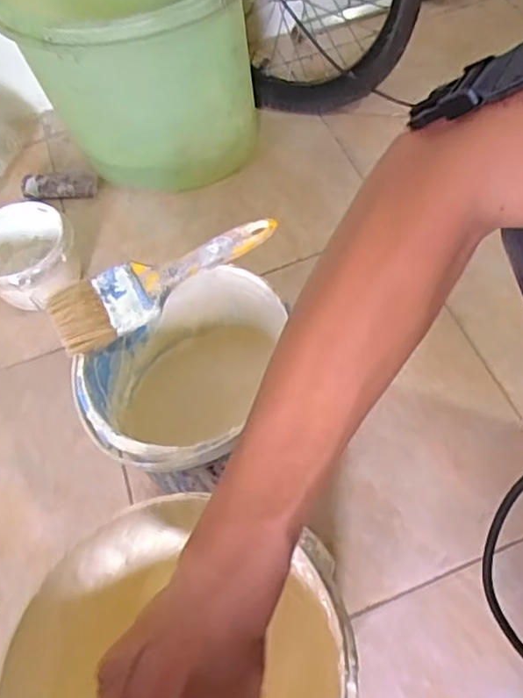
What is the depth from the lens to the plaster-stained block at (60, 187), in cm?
83.3
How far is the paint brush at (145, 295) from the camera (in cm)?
50.7
